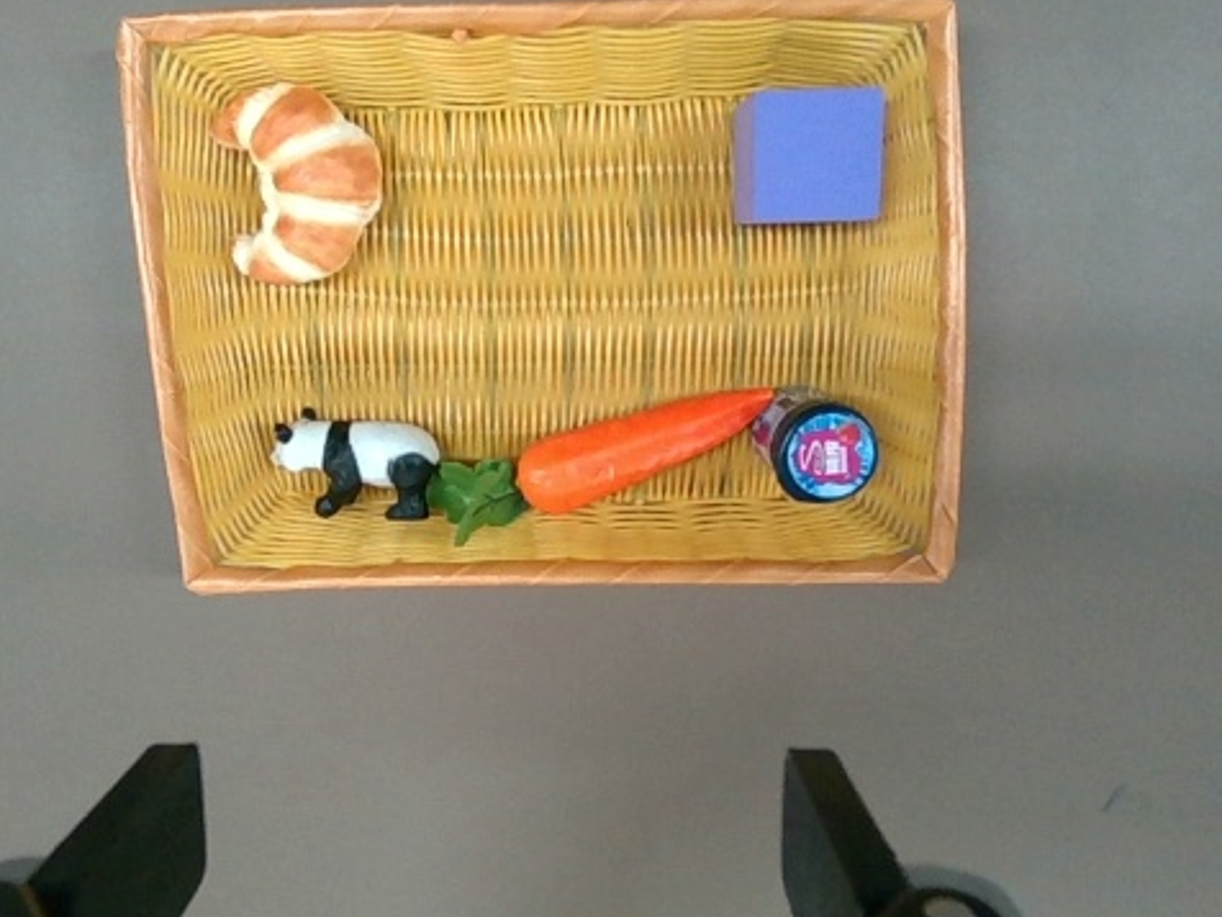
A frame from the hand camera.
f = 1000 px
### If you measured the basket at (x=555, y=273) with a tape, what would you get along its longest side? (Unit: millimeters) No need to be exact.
394

